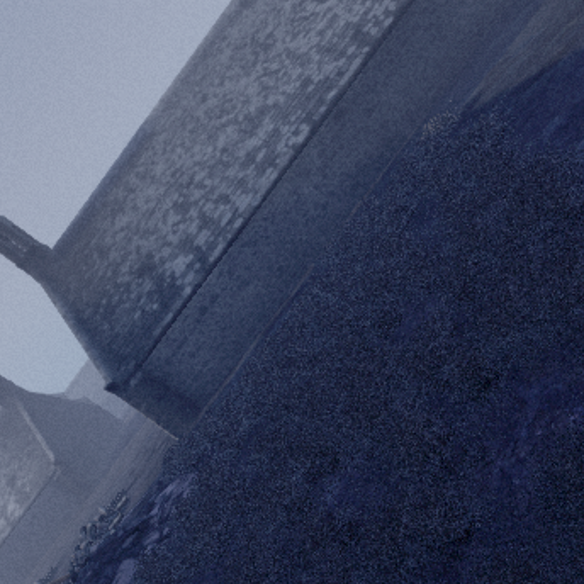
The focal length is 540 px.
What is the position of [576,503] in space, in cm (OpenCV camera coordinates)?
(169, 129, 338)

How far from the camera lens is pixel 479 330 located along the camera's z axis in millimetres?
6032

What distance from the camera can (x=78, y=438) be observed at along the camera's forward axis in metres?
39.7

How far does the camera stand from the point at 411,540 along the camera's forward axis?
4.56 metres

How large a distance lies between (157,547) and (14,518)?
29.4 metres

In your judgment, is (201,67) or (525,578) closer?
(525,578)

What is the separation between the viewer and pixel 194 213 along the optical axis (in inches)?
816

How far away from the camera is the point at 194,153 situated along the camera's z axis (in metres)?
22.1

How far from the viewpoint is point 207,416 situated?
15.1 meters

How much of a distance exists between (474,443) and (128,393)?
15941 millimetres

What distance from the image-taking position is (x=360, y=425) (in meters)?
6.86

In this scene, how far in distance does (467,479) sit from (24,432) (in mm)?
39447

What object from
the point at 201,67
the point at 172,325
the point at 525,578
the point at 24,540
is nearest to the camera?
the point at 525,578

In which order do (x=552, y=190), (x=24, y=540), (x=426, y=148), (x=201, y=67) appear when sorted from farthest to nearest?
(x=24, y=540) → (x=201, y=67) → (x=426, y=148) → (x=552, y=190)

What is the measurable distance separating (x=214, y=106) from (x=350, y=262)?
12595 millimetres

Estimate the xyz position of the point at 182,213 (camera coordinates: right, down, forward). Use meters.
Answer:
(-4.36, -3.01, 21.05)

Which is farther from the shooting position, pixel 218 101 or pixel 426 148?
pixel 218 101

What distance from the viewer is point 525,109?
11.0 meters

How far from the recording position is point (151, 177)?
902 inches

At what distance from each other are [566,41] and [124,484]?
22372 millimetres

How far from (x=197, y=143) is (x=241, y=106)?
89.8 inches

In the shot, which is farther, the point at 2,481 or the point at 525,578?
the point at 2,481

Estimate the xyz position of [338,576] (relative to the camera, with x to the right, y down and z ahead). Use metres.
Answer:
(0.43, 2.74, 5.10)
